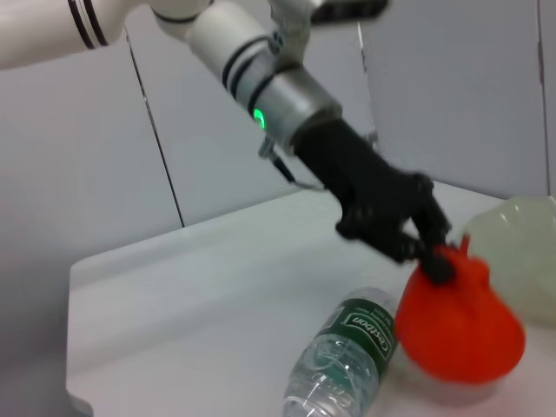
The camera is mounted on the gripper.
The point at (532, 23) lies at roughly 24.6 inches from the camera.
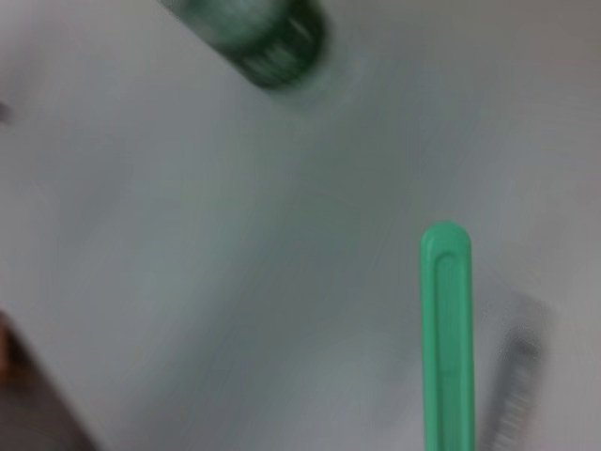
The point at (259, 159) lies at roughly 14.9 inches from the camera.
